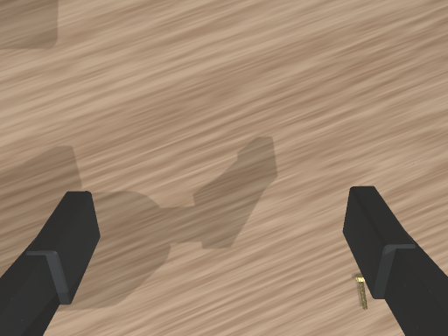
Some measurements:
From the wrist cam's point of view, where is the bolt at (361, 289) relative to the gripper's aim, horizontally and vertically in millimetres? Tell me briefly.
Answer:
87 millimeters to the right and 93 millimeters down to line up with the bolt at (361, 289).
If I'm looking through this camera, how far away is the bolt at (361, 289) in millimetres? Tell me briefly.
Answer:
The depth is 234 millimeters.
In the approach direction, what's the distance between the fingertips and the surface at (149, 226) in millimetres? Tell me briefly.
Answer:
Looks like 57 millimeters.
